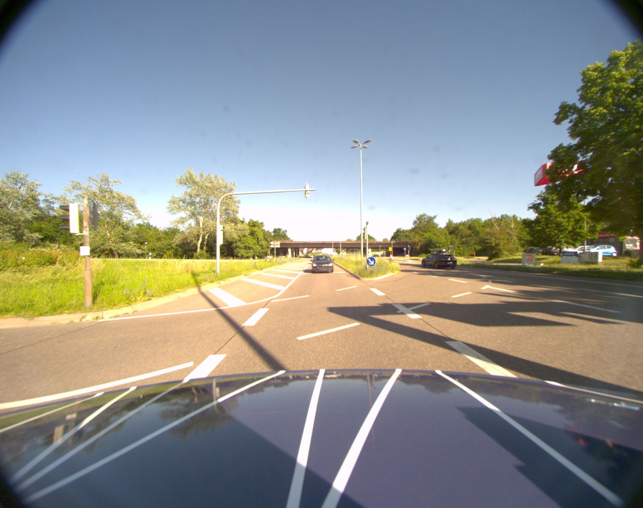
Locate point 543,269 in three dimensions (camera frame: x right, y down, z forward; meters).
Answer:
(19.18, 1.14, 19.64)

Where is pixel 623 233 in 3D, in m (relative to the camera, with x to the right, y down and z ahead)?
(23.22, -1.76, 17.45)

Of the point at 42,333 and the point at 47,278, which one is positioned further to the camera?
the point at 47,278

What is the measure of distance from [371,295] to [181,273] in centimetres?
1092

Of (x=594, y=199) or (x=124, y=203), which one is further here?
(x=124, y=203)

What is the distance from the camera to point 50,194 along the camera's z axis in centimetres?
2791

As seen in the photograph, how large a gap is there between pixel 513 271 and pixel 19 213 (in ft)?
179

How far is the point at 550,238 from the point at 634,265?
473 inches

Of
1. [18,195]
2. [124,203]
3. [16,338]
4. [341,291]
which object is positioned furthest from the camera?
[124,203]

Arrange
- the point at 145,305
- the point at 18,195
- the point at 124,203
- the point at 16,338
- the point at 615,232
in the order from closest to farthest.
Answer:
the point at 16,338 → the point at 145,305 → the point at 615,232 → the point at 18,195 → the point at 124,203

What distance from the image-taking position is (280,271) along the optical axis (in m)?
21.4

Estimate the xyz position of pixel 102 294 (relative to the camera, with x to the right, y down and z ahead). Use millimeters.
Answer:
(-7012, 1195, 7176)

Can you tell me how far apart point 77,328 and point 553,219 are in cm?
4038

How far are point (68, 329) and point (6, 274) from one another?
11.2 meters

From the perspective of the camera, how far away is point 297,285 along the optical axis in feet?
39.1

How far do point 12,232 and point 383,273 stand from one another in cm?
4168

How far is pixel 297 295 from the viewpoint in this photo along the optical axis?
8950mm

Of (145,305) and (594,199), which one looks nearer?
(145,305)

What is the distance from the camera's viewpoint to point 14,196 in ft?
84.0

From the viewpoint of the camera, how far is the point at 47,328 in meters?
5.49

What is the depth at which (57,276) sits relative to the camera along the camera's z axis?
11.0m

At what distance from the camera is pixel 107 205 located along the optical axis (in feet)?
95.2

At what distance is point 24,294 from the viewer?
7829 mm
